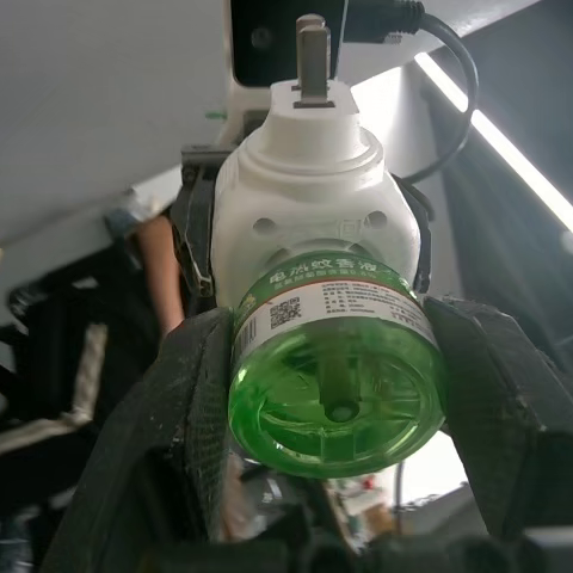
Input: Find the true width of the green bottle seen at column 337, row 390. (in mm)
Output: 36 mm.
Input: Compute the depth of the green bottle seen at column 337, row 390 in camera coordinates. (in mm)
Output: 83 mm.
